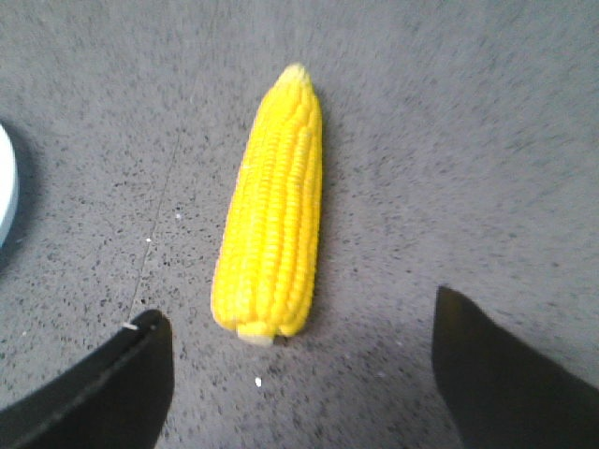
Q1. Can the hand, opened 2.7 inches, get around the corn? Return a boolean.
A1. True

